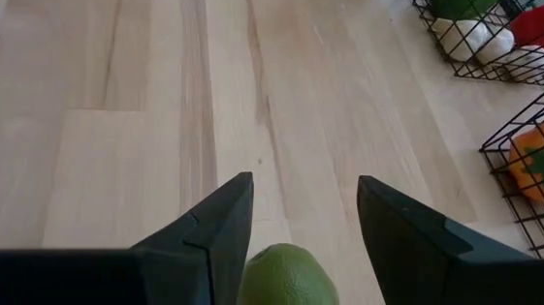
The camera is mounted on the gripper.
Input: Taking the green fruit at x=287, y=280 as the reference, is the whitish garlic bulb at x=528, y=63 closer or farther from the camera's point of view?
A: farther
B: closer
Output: A
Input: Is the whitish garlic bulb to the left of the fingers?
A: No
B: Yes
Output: A
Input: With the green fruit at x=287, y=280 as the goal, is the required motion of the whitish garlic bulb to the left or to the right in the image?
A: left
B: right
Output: A
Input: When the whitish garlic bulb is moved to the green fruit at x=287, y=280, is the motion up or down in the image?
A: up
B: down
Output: B
